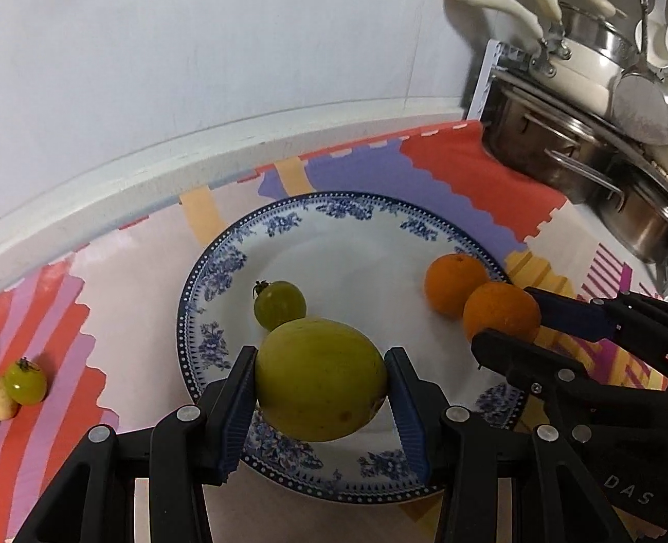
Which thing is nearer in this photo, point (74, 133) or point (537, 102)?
point (74, 133)

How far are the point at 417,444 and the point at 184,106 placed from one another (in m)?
0.244

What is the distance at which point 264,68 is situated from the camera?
0.209 metres

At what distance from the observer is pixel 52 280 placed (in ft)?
0.540

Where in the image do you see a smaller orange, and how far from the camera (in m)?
(452, 277), 0.173 m

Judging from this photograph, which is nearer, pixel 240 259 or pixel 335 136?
pixel 240 259

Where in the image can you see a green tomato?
(25, 381)

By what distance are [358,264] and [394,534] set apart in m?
0.164

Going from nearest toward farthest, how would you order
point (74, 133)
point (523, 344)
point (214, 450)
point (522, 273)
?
point (214, 450), point (523, 344), point (74, 133), point (522, 273)

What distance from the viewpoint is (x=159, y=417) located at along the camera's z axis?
13.0cm

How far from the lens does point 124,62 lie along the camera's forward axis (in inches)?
5.45

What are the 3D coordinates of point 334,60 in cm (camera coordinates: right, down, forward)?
(0.2, -19.2, 24.1)

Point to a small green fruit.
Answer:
[280, 304]

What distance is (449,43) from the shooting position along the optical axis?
302mm

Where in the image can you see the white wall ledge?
(172, 156)

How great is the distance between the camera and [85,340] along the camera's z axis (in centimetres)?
14.9

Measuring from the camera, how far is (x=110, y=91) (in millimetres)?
145

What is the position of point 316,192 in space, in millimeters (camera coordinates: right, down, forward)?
(-14, -62, 243)

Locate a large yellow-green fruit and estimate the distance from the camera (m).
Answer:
(321, 380), 0.090 m

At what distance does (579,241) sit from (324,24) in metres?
0.343

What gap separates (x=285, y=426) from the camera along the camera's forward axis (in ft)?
0.303

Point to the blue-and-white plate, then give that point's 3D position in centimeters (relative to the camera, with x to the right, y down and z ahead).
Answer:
[326, 218], at (-0.5, -3.9, 23.2)

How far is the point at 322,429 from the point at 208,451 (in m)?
0.039
